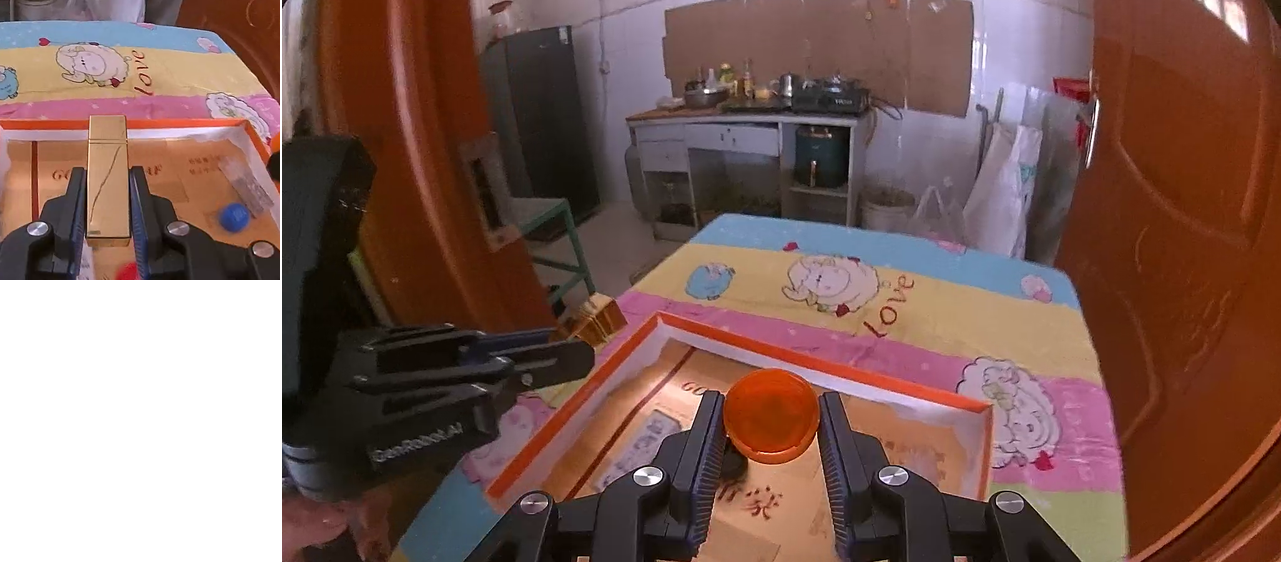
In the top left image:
Estimate the gold rectangular box at pixel (108, 177)'s real width, not how big it looks in the image.
1.8 centimetres
Distance of the gold rectangular box at pixel (108, 177) relative to the orange-rimmed shallow box at pixel (179, 239)?
(1) 4.8 centimetres (2) 2.7 centimetres
1
Of the cartoon-sheep cloth at pixel (94, 63) and the gold rectangular box at pixel (108, 177), which has the smaller depth?
(1) the cartoon-sheep cloth (2) the gold rectangular box
2
